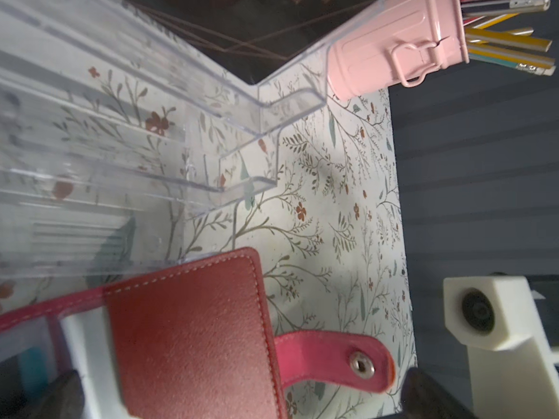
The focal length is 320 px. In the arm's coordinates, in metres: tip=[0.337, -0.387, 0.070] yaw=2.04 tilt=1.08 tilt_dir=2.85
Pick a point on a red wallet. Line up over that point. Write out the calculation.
Red wallet: at (206, 369)
Spot straight below the gripper: (173, 375)
Offset right in the picture ~ 0.011 m
Offset up in the picture ~ 0.000 m
Picture right, in the arm's axes = (cos(yaw), sin(yaw)) = (cos(2.04), sin(2.04)) = (-0.452, 0.892)
Picture up, in the arm's axes = (-sin(yaw), cos(yaw)) = (-0.892, -0.452)
Move = offset right * picture right + offset up * picture up = 0.011 * (-0.452, 0.892) + 0.000 * (-0.892, -0.452) = (-0.005, 0.010) m
New position = tip + move = (0.337, -0.387) + (-0.005, 0.010) = (0.332, -0.377) m
Length of the move = sqrt((-0.005)**2 + 0.010**2) = 0.011 m
Lined up before moving (within 0.02 m)? 0.011 < 0.02, so yes
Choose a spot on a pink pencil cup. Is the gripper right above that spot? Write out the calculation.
Pink pencil cup: at (410, 42)
Spot straight below the gripper: (173, 375)
Offset right in the picture ~ 0.198 m
Offset up in the picture ~ 0.215 m
Picture right, in the arm's axes = (cos(yaw), sin(yaw)) = (cos(2.04), sin(2.04)) = (-0.452, 0.892)
Picture up, in the arm's axes = (-sin(yaw), cos(yaw)) = (-0.892, -0.452)
Move = offset right * picture right + offset up * picture up = 0.198 * (-0.452, 0.892) + 0.215 * (-0.892, -0.452) = (-0.281, 0.079) m
New position = tip + move = (0.337, -0.387) + (-0.281, 0.079) = (0.056, -0.308) m
Length of the move = sqrt((-0.281)**2 + 0.079**2) = 0.292 m
Lined up (within 0.02 m)? 0.292 >= 0.02, so no
